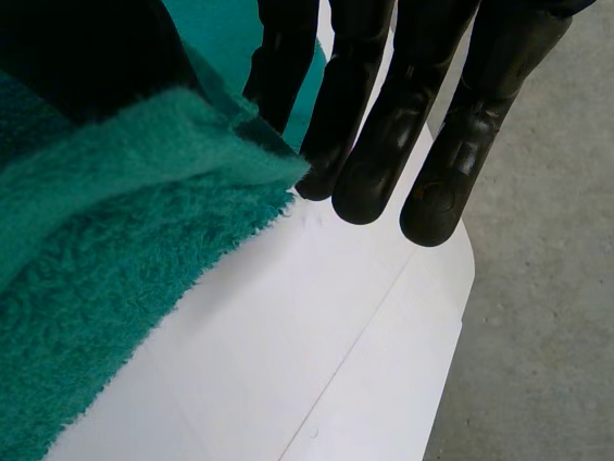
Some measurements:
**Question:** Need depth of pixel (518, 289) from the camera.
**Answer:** Around 0.654 m.

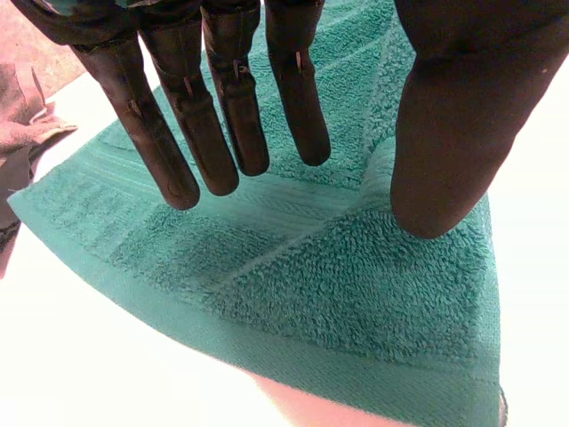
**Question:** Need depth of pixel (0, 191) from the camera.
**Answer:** Around 0.345 m.

